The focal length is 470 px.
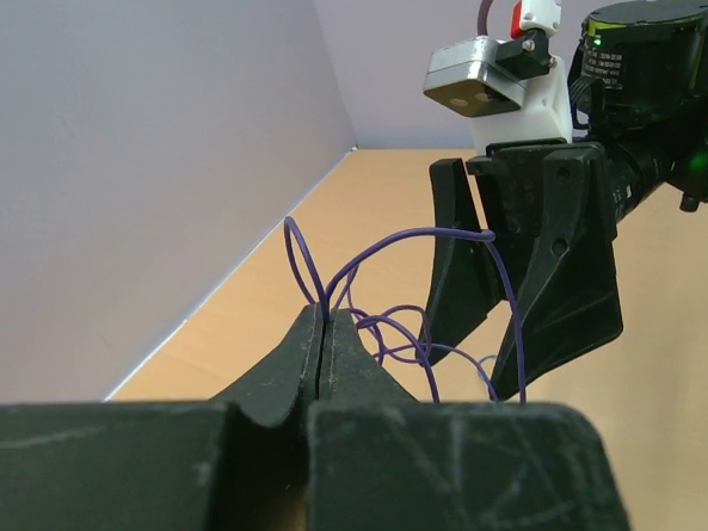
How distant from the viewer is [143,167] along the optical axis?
2.157 feet

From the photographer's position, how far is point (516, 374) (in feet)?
0.743

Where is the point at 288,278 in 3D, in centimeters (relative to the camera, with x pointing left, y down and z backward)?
(10.6, 2.1, -75.3)

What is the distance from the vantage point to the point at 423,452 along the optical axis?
0.104 feet

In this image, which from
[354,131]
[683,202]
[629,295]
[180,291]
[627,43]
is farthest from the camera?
[354,131]

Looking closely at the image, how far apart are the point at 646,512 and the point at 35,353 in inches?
26.53

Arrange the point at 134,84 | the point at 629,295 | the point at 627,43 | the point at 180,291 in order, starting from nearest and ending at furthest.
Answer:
1. the point at 627,43
2. the point at 629,295
3. the point at 134,84
4. the point at 180,291

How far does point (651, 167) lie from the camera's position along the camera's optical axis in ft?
0.918

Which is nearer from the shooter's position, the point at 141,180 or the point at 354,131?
the point at 141,180

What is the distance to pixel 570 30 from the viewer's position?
71.0 centimetres

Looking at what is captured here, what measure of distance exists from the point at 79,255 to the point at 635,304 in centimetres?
68.3

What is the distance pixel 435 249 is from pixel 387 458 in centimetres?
26.2

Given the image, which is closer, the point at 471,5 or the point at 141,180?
the point at 141,180

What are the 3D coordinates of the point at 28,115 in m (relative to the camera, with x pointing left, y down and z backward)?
(0.379, -0.175, -0.530)

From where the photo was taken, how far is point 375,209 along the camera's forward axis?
835 millimetres

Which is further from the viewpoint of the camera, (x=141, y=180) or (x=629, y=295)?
(x=141, y=180)

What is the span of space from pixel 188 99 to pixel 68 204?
237 millimetres

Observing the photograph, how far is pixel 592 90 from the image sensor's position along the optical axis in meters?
0.264

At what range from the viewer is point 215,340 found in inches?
27.17

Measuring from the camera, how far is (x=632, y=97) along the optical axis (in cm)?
25.8

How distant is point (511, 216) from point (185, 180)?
57.7 cm

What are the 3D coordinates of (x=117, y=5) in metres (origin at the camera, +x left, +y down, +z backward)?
(0.306, -0.336, -0.592)

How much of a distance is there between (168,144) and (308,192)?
329mm
